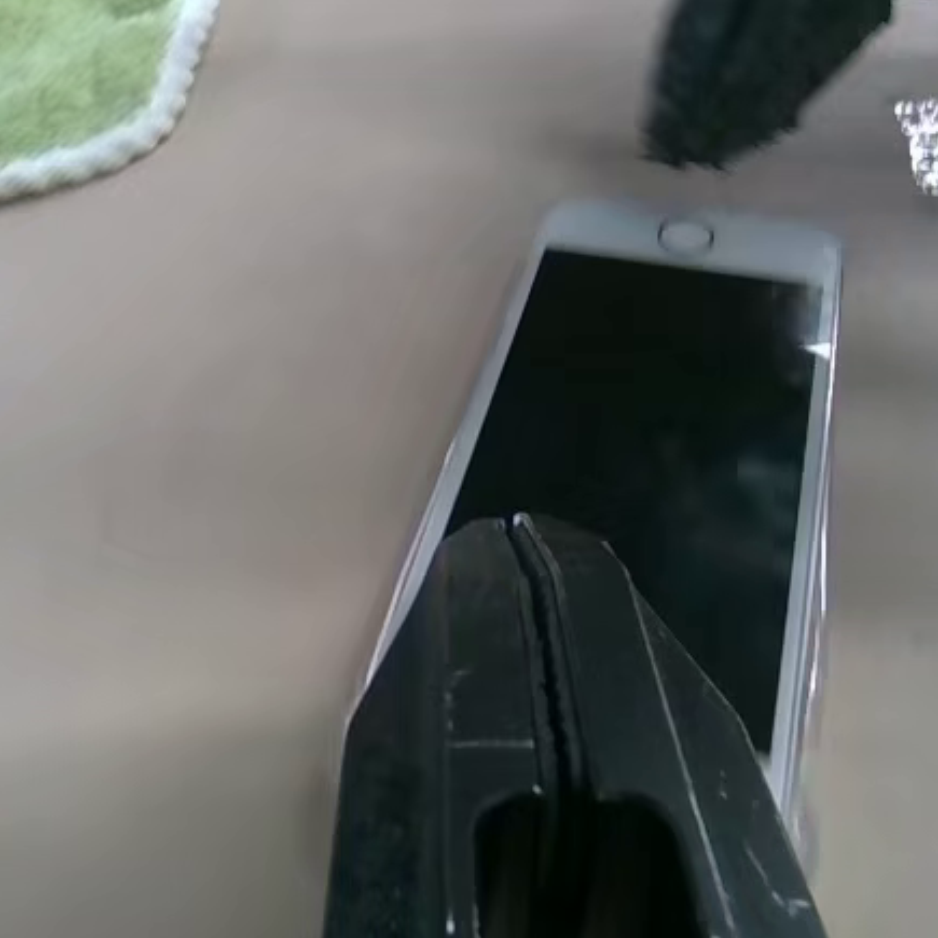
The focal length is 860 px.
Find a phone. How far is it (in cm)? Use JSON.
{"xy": [665, 324], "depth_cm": 14.2}
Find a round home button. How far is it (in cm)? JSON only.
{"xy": [688, 238], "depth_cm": 15.0}
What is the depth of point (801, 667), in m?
0.11
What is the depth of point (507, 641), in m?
0.07
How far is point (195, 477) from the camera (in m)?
0.14
